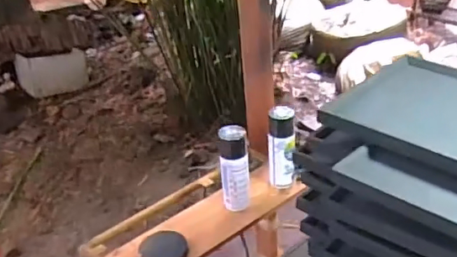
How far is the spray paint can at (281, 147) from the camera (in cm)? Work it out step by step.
Edge pixels: (281, 105), (281, 189)
Actual size: about 20.9 cm
Size in the image = 189 - 105 = 84 px
Focal length: about 500 px
Distance = focal length * actual size / size in the image = 500 * 20.9 / 84 = 124.4 cm
